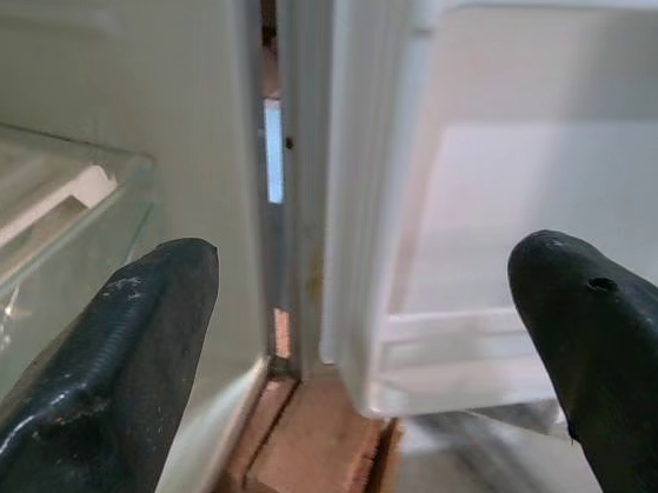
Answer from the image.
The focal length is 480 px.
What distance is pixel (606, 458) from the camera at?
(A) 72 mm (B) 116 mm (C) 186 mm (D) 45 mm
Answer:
(A) 72 mm
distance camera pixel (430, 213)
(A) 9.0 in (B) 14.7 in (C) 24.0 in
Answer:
(B) 14.7 in
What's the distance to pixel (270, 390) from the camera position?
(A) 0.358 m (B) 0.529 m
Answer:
(B) 0.529 m
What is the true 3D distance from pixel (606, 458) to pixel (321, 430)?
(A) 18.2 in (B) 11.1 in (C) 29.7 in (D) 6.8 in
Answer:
(A) 18.2 in
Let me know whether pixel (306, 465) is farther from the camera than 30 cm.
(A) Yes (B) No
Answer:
(A) Yes
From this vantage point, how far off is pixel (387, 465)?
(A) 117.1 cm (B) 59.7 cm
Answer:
(B) 59.7 cm
